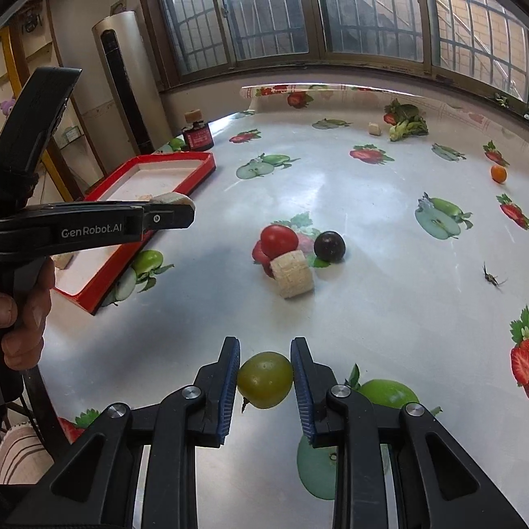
Nearer to camera: the green round fruit at (264, 381), or the tomato at (278, 239)?
The green round fruit
Does a 4 cm opening suffice to grasp the green round fruit at (264, 381) across its width? Answer yes or no.
Yes
